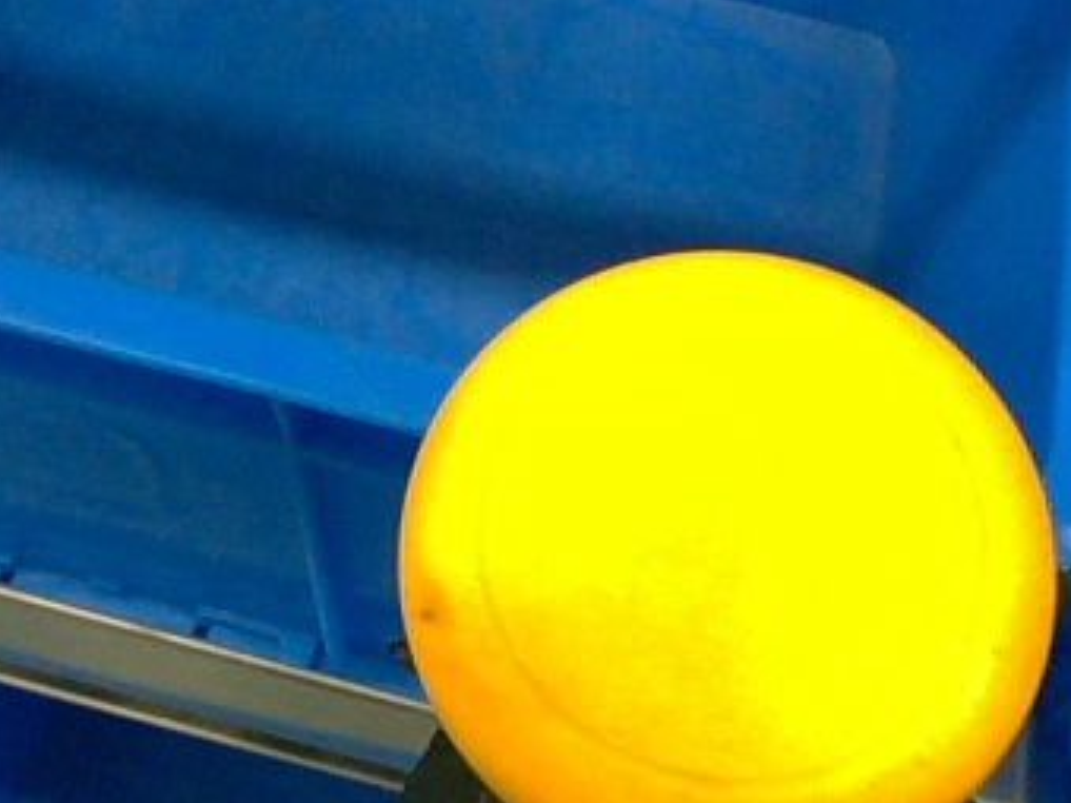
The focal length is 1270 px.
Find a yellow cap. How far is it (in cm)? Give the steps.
Location: (731, 573)
Edges: (402, 572), (1053, 572)
Size in pixels = 1053 - 402 = 651 px
Real size ≈ 3.7 cm
Depth = focal length · real size / size in pixels = 1270 · 3.7 / 651 = 7.2 cm
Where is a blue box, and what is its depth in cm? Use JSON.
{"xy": [83, 61], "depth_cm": 46.1}
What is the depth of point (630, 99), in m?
0.472
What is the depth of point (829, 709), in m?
0.067
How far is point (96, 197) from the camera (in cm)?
43.2
